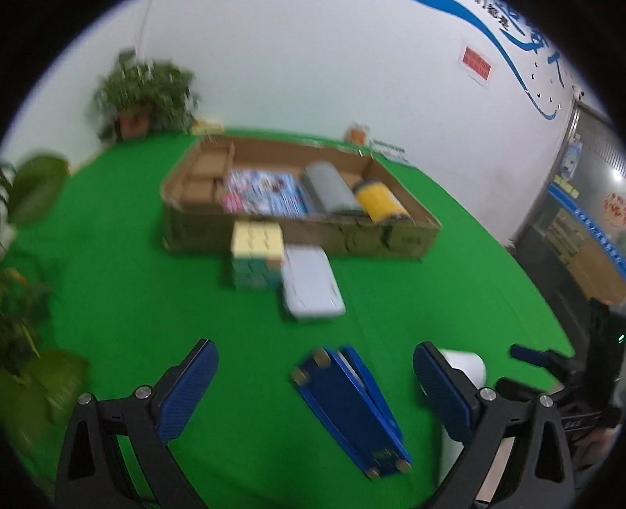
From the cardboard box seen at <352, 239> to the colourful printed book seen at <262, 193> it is one hundred sixty-four millimetres.
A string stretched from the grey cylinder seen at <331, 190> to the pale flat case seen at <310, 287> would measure one hundred sixty-three millimetres.
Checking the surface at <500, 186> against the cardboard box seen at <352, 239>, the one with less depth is the cardboard box seen at <352, 239>.
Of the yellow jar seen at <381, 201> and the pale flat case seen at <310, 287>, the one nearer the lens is the pale flat case.
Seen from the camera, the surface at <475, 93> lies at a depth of eight hundred twenty-five millimetres.
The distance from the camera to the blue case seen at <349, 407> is one hundred eighty-three millimetres.
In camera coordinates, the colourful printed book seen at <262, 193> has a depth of three hundred seventy-three millimetres.
